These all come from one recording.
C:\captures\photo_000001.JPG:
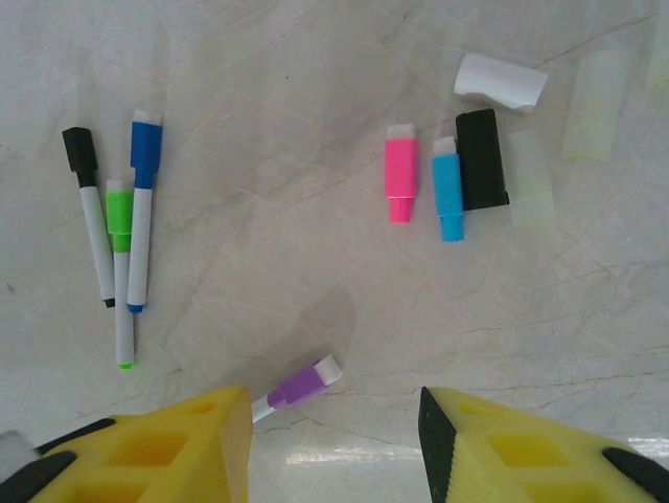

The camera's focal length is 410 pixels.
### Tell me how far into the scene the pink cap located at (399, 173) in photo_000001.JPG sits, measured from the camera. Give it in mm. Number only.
172

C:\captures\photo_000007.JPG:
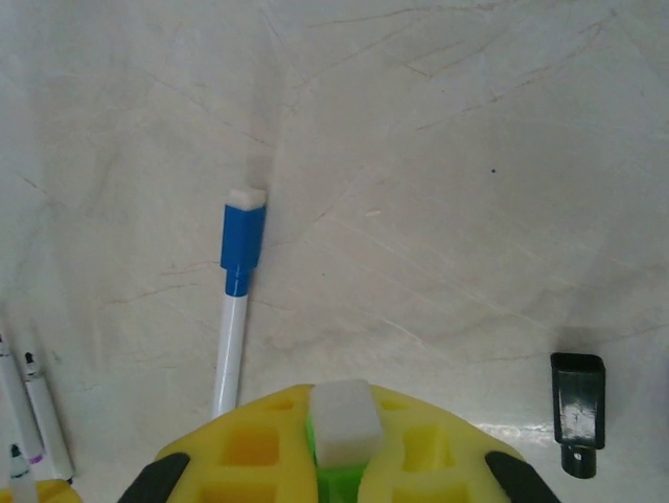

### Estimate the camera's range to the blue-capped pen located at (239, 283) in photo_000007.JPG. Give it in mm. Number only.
154

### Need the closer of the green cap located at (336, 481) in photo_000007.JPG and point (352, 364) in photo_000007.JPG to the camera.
green cap located at (336, 481) in photo_000007.JPG

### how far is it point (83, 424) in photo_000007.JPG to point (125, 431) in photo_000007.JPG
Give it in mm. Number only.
37

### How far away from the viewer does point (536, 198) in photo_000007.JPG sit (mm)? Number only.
115

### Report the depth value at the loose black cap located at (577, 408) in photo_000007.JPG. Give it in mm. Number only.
114

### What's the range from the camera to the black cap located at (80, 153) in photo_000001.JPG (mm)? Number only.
239

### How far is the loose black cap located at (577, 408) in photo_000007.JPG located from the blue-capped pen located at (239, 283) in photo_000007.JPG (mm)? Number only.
115

